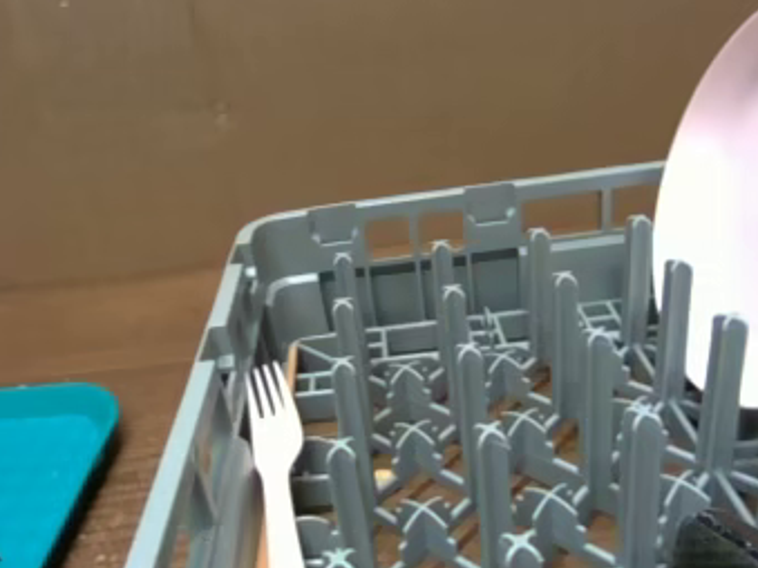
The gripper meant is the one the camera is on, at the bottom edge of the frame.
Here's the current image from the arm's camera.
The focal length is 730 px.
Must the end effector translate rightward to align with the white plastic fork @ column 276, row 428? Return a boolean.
false
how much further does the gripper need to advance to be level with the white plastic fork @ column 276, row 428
roughly 20.6 cm
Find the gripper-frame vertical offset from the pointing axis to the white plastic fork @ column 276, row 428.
down 13.1 cm
